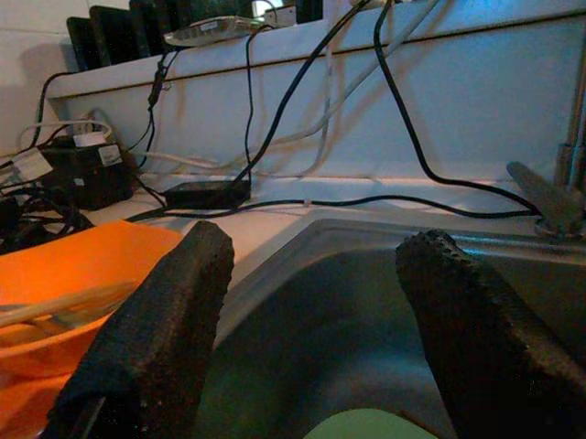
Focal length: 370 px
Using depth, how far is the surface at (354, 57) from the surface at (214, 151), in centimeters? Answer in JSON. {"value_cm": 28.0}
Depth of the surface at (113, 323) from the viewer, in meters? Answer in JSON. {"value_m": 0.061}
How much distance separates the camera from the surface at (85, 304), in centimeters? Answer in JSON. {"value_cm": 29.4}
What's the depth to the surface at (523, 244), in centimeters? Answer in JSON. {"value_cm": 34.3}
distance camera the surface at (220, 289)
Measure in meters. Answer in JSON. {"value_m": 0.088}
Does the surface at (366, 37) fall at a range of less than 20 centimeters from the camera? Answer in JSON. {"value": false}
